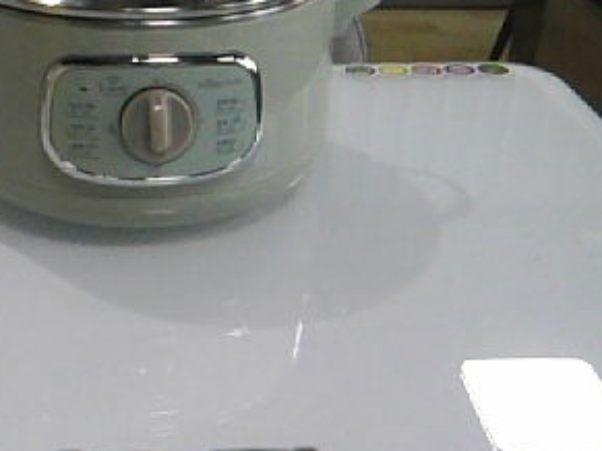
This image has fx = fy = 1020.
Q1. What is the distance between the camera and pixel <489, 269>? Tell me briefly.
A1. The z-distance from the camera to pixel <489, 269> is 60.5 centimetres.

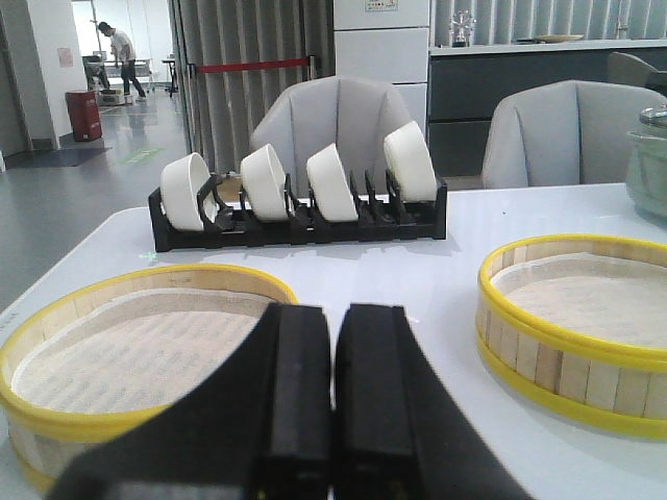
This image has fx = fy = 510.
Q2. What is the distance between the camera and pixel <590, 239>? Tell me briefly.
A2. The z-distance from the camera to pixel <590, 239> is 52.7 centimetres.

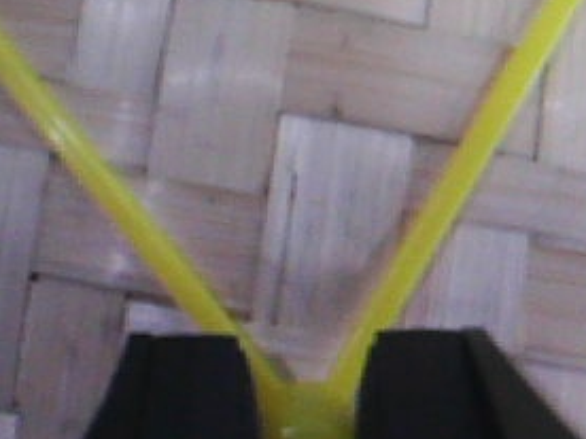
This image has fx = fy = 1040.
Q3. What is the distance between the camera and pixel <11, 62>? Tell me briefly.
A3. The z-distance from the camera to pixel <11, 62> is 13.6 centimetres.

